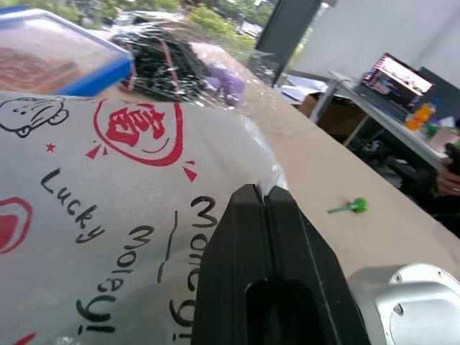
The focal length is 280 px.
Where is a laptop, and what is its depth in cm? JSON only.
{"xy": [393, 86], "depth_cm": 131.0}
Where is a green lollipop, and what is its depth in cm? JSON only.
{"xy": [360, 205], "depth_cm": 42.8}
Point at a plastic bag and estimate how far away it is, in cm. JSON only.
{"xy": [117, 188], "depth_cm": 11.0}
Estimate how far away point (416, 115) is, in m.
1.188
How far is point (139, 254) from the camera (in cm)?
9.3
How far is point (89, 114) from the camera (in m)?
0.131
